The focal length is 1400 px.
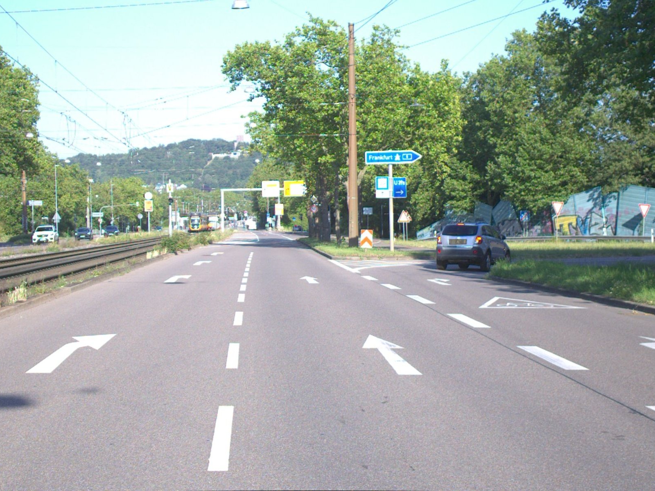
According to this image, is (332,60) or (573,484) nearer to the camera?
(573,484)

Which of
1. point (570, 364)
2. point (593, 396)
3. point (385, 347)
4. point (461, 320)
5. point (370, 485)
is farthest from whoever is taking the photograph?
point (461, 320)

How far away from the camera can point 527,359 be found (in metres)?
16.0

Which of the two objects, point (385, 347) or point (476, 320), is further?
point (476, 320)

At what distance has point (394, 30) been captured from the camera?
3047 inches

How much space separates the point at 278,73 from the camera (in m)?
77.5

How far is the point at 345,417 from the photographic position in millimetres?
11066

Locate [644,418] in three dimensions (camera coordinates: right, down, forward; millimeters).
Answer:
(2524, 1374, 11237)

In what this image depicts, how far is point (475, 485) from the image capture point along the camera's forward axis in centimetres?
825

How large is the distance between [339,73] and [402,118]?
4.14 m

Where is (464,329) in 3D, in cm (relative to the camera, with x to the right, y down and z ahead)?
(194, 119, 1998)

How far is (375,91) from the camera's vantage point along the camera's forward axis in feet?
252

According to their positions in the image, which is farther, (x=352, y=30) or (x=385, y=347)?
(x=352, y=30)

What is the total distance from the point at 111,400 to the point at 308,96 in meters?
66.9

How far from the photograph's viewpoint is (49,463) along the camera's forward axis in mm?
8875

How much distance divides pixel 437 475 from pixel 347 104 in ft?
220

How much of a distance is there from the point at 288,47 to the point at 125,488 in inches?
2722

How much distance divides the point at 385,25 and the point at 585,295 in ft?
162

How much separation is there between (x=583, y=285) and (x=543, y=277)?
458cm

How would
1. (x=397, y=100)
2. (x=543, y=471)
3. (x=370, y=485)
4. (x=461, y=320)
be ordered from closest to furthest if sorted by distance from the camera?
(x=370, y=485) → (x=543, y=471) → (x=461, y=320) → (x=397, y=100)

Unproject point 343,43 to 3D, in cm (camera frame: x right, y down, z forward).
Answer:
(87, -1099, 7687)

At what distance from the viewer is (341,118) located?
78.5 metres

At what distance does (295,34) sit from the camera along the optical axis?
7799 cm
